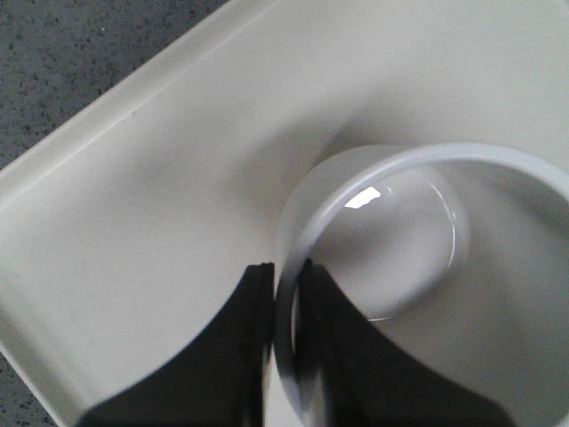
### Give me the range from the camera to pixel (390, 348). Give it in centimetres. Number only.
8

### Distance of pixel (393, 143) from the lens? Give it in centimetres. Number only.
20

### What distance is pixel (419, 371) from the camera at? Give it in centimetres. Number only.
7

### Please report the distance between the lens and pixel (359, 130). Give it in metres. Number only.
0.20

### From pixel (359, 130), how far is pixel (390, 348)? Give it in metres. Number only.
0.14

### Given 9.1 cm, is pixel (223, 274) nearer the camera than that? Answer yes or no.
No

